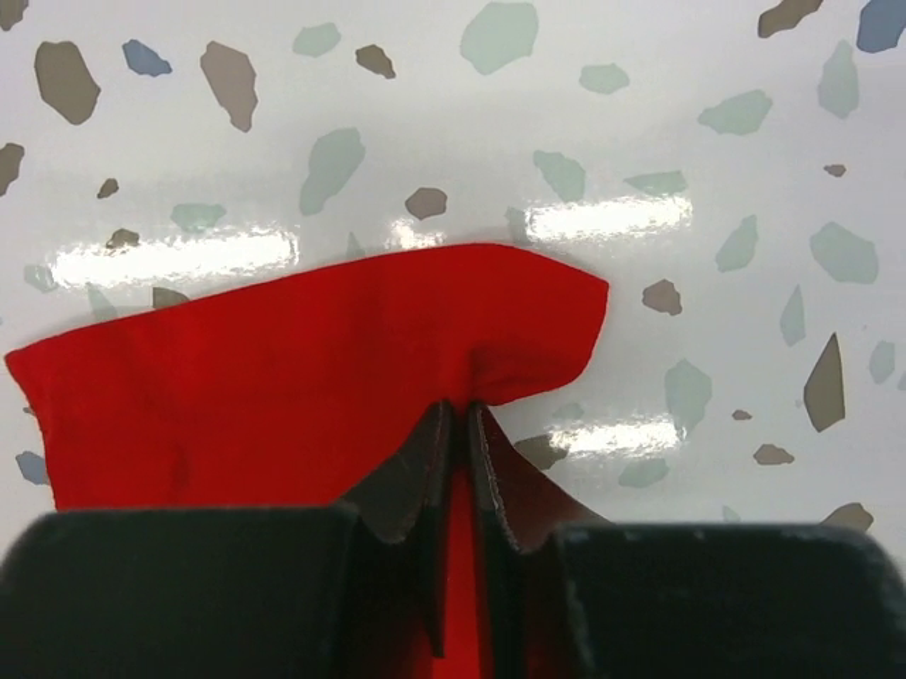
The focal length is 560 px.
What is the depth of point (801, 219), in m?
0.141
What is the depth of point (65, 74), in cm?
13.3
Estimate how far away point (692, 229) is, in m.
0.142
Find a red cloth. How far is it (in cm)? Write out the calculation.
Location: (269, 392)
Endpoints: (46, 455), (603, 314)
Size in pixels = sqrt((603 - 46)**2 + (455 - 314)**2) = 575 px
True size ~ 15.6 cm
Distance from the camera = focal length * true size / size in pixels = 560 * 15.6 / 575 = 15.2 cm
